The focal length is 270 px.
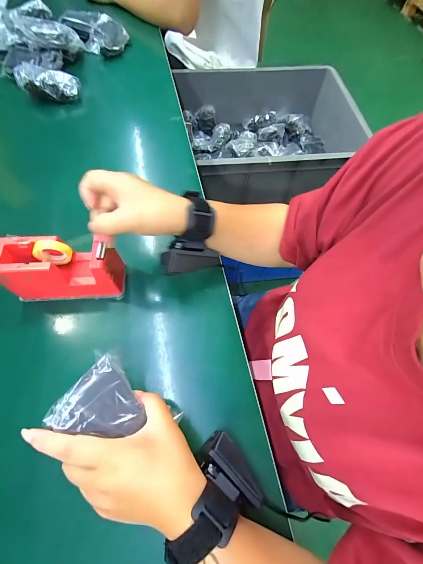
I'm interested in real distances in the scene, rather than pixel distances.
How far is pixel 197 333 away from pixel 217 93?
0.869 metres

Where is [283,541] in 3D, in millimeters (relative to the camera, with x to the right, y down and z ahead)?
(64, 231, 243)

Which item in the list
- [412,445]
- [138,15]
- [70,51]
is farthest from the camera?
[138,15]

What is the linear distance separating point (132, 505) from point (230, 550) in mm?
82

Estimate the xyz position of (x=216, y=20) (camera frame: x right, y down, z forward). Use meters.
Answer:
(0.015, -0.777, 0.806)

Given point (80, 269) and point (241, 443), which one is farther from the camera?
point (80, 269)

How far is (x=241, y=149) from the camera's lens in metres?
0.884

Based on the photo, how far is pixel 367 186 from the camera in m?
0.238

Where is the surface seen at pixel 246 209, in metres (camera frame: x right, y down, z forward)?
(0.045, -0.094, 0.349)

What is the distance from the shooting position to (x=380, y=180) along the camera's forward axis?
22.7 cm

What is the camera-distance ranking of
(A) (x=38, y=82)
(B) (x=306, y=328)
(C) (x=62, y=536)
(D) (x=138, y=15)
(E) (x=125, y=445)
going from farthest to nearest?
(D) (x=138, y=15) > (A) (x=38, y=82) > (C) (x=62, y=536) > (B) (x=306, y=328) > (E) (x=125, y=445)

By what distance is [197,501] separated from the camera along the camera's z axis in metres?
0.217

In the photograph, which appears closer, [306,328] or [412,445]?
[412,445]

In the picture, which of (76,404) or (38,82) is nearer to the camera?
(76,404)

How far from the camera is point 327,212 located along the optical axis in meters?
0.277

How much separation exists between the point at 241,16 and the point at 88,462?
43.87 inches

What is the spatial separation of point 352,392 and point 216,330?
201 millimetres

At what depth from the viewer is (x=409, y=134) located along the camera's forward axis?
214 mm

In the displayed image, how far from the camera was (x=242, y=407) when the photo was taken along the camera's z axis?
1.132 ft

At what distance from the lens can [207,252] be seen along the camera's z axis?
33.3 centimetres

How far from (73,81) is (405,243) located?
0.670 metres

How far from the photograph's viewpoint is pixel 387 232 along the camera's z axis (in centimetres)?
20.6

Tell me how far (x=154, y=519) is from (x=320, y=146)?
1.010 meters
